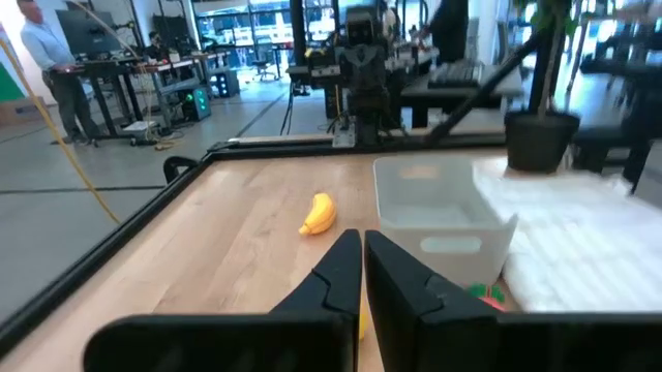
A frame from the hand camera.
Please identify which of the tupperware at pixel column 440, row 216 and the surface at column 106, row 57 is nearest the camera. tupperware at pixel column 440, row 216
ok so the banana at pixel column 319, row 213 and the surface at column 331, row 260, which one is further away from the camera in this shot banana at pixel column 319, row 213
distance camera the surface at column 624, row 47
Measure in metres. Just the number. 0.764
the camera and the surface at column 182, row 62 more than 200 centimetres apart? yes
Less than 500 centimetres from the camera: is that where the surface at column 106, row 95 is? yes
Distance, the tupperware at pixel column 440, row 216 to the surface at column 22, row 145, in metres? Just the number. 5.407
